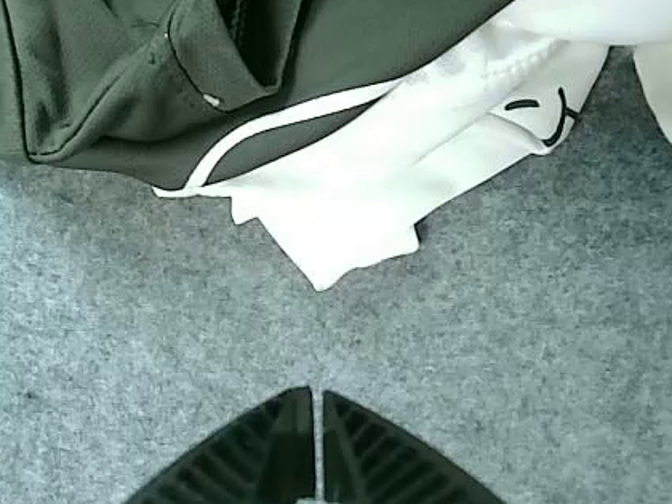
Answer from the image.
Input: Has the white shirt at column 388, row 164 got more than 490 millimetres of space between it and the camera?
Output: no
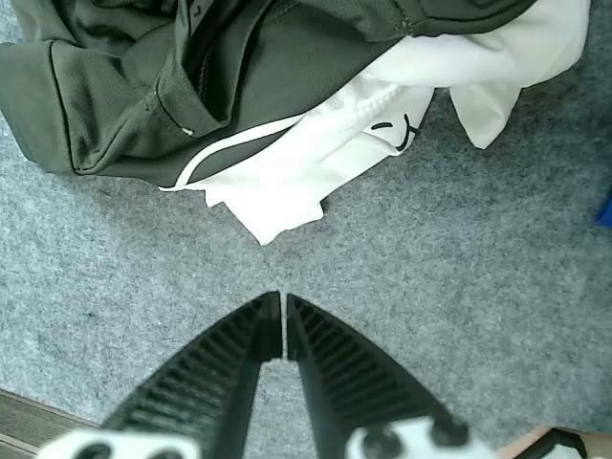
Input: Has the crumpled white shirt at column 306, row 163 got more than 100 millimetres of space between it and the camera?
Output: yes
